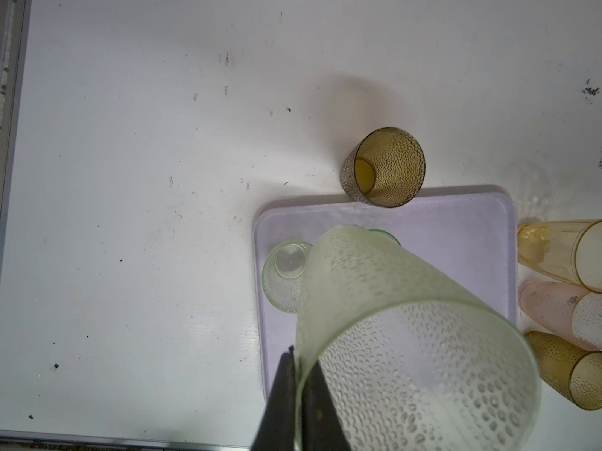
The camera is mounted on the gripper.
the spot at pixel (234,89) vs the spot at pixel (578,432), which is further away
[1] the spot at pixel (578,432)
[2] the spot at pixel (234,89)
Answer:
[1] the spot at pixel (578,432)
Please estimate how far the spot at pixel (195,58) lies from the spot at pixel (353,70).
[1] 16.3 inches
[2] 8.2 inches
[3] 4.1 inches
Answer:
[2] 8.2 inches
how about the spot at pixel (195,58), is it farther than 5.2 inches from the camera
[1] Yes
[2] No
Answer:
[1] Yes
What's the z-distance of the spot at pixel (353,70) from the camera?
[1] 13.5 inches
[2] 7.4 inches
Answer:
[1] 13.5 inches
